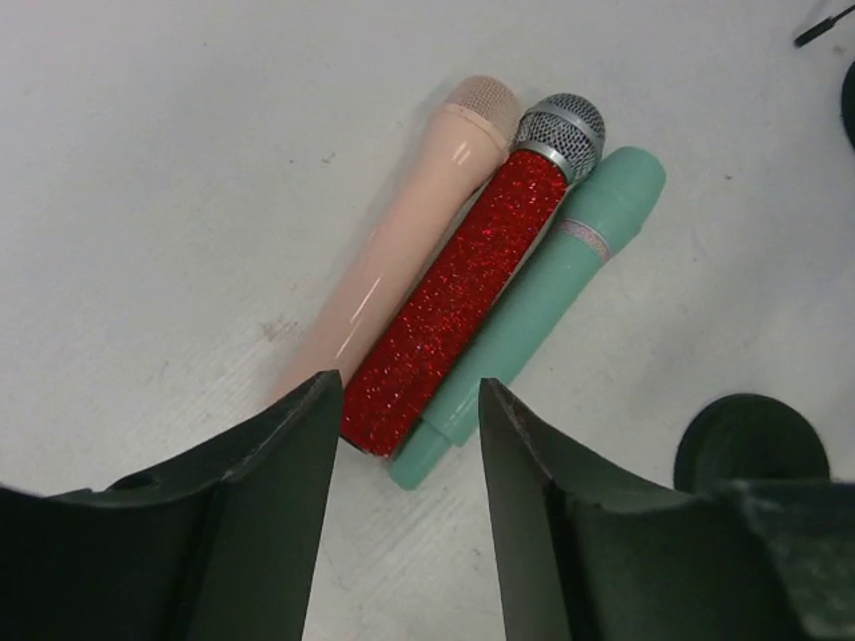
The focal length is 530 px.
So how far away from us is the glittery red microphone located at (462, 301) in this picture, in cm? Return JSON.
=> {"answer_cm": 27.8}
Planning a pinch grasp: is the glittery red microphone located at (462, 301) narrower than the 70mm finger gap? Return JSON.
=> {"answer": true}
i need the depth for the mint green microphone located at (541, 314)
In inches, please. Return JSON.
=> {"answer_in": 11.4}
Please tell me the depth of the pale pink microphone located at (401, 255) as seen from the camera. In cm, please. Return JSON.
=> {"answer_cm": 27.6}
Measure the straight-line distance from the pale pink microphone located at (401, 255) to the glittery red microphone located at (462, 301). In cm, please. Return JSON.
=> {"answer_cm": 4.0}
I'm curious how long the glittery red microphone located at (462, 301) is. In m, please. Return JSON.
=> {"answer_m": 0.224}
